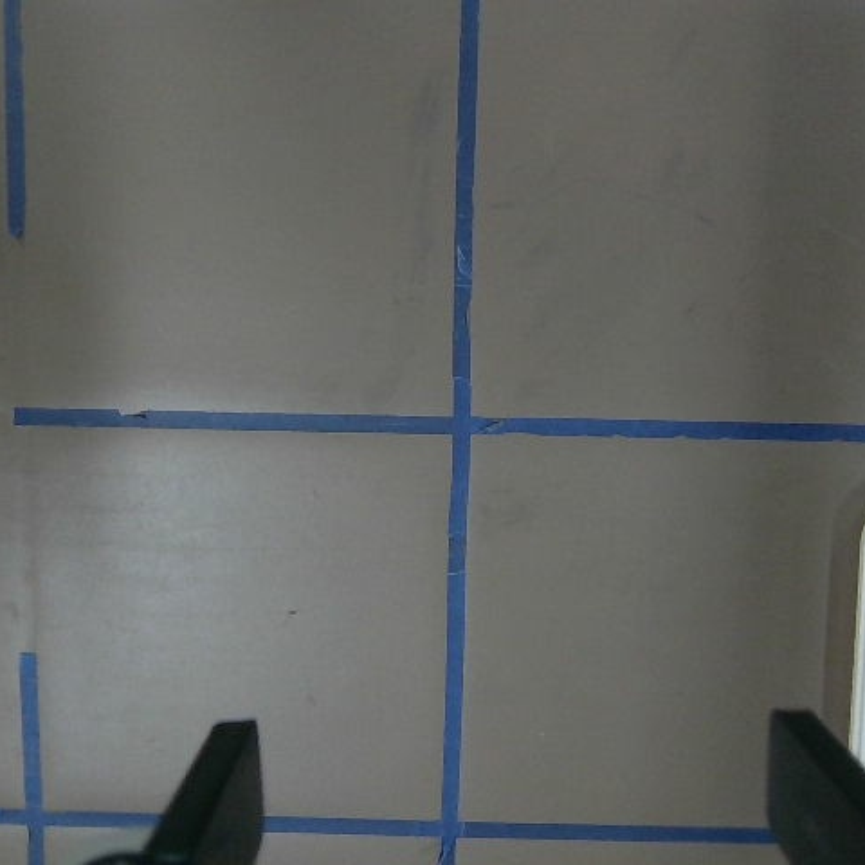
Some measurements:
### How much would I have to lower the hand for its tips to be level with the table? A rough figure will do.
308mm

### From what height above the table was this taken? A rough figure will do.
460mm

